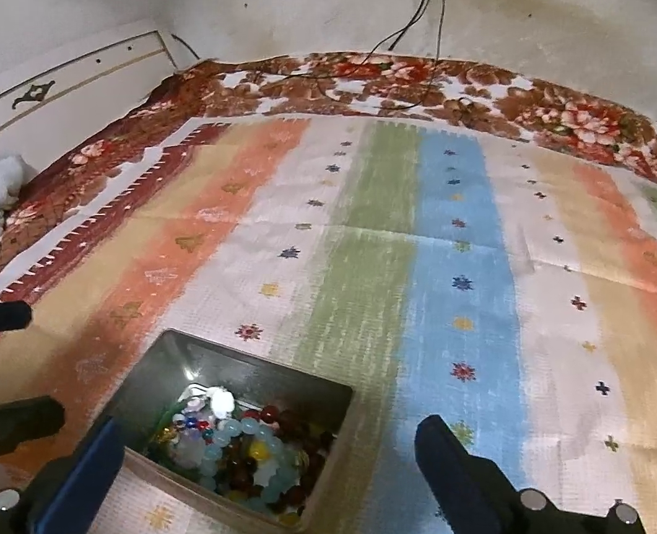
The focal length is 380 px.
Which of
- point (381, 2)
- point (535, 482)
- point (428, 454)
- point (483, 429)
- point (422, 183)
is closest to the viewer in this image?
point (428, 454)

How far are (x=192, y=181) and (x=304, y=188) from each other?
0.190 metres

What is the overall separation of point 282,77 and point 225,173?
57.5 cm

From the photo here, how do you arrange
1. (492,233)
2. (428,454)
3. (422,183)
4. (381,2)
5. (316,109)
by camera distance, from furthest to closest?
1. (381,2)
2. (316,109)
3. (422,183)
4. (492,233)
5. (428,454)

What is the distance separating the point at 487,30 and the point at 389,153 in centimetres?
68.1

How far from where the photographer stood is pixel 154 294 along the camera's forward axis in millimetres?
368

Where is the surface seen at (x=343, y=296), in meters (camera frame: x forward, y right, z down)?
(0.370, 0.015, 0.028)

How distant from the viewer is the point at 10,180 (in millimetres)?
532

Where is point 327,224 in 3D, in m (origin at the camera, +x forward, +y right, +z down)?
(0.466, -0.001, -0.052)

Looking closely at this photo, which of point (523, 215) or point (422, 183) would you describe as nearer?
point (523, 215)

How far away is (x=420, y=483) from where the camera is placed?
22.2 cm

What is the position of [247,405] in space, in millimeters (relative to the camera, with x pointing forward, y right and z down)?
(265, -59, 103)

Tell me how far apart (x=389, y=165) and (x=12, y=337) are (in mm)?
581

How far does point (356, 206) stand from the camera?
49.9 centimetres

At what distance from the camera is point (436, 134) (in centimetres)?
71.2

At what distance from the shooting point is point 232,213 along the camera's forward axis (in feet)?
1.629

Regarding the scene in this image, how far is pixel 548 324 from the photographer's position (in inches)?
13.14

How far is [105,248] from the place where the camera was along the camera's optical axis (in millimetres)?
448

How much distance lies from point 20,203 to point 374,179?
0.680 meters

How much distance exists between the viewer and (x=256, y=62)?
1.100 m

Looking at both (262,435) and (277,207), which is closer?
(262,435)

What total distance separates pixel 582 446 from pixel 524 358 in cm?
9.8
